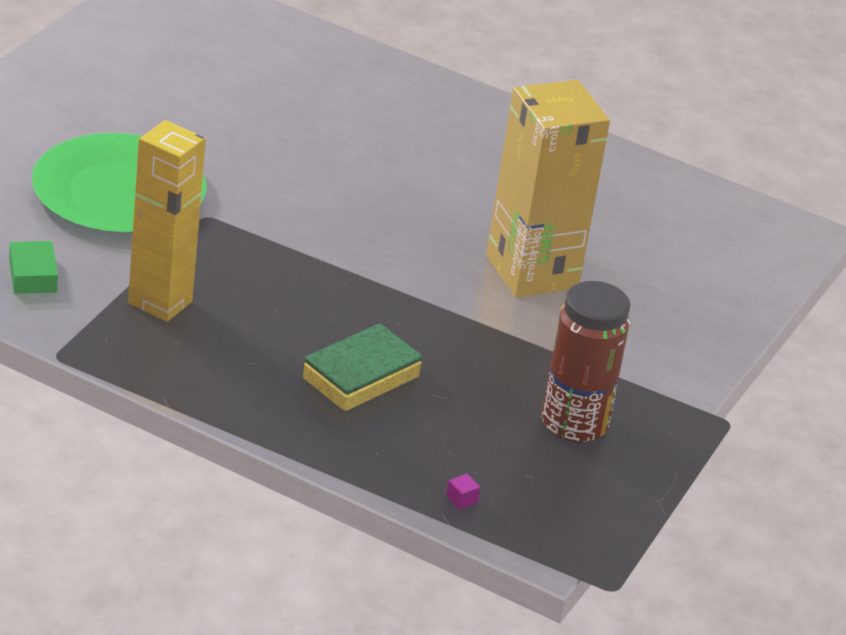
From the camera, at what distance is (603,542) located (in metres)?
2.333

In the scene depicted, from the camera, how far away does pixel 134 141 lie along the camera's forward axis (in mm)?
2711

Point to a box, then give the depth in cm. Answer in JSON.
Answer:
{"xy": [547, 187], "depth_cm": 252.9}

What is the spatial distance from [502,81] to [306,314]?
6.662ft

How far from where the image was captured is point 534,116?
2502 mm

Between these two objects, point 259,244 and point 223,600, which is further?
point 223,600

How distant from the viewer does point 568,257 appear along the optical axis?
2.593m

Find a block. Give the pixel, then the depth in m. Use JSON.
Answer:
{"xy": [33, 267], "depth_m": 2.516}

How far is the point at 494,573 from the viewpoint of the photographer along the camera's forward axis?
2.297 metres

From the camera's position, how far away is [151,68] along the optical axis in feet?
9.335

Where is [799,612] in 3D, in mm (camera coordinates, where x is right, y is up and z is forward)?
(485, -380, 3568)

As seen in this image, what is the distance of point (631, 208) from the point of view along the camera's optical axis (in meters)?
2.742

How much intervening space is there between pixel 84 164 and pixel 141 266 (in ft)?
0.759

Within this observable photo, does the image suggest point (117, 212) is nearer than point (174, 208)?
No

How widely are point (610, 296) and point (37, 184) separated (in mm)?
596

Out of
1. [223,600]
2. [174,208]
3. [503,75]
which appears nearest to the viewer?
[174,208]

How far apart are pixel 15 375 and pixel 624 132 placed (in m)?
1.170

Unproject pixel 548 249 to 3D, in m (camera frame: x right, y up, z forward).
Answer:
(0.117, 0.063, 2.577)

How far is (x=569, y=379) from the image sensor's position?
239.3 cm
